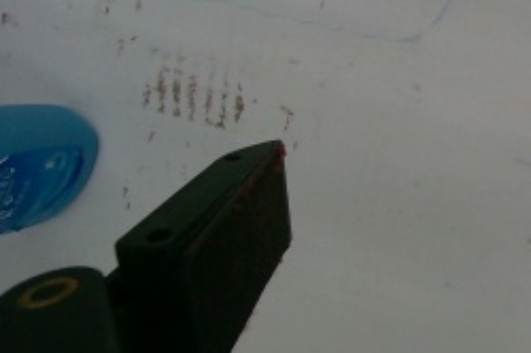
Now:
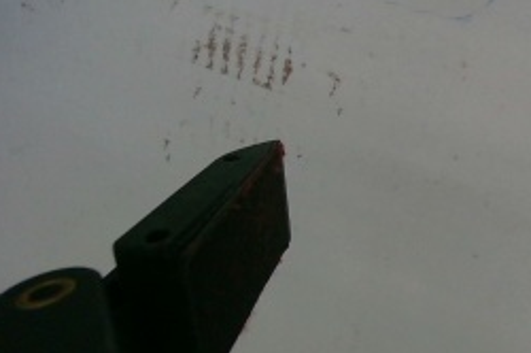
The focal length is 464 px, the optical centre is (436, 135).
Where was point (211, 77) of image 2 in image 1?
[163, 121]
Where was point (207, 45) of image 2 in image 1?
[156, 88]
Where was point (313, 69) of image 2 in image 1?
[264, 104]
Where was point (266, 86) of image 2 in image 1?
[219, 125]
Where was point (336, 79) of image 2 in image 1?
[289, 113]
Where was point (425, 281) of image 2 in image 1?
[399, 314]
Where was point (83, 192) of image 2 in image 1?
[48, 247]
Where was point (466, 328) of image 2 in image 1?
out of view
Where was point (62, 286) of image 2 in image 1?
on the gripper
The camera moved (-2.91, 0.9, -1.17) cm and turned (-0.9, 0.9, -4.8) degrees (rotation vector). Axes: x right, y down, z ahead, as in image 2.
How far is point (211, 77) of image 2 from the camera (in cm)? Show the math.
Same point in image 1: (163, 121)
Lens distortion: small
Without the rotation = (163, 121) rotated by (0.9, -0.9, 4.8) degrees = (155, 90)
Parallax in x = 155 - 211 = -56 px
Pixels from centre = 155 - 436 = -281 px
Depth = (focal length * move right - pixels from centre * move ahead) / parallax = (464 * (-2.91) - (-281) * (-1.17)) / (-56) = (-1350.24 - 328.77) / (-56) = -1679.01 / (-56) = 30.0 cm
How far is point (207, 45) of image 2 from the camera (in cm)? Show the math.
Same point in image 1: (156, 88)
Lens distortion: small
Without the rotation = (156, 88) rotated by (0.9, -0.9, 4.8) degrees = (151, 56)
Parallax in x = 151 - 207 = -56 px
Pixels from centre = 151 - 436 = -285 px
Depth = (focal length * move right - pixels from centre * move ahead) / parallax = (464 * (-2.91) - (-285) * (-1.17)) / (-56) = (-1350.24 - 333.45) / (-56) = -1683.69 / (-56) = 30.1 cm
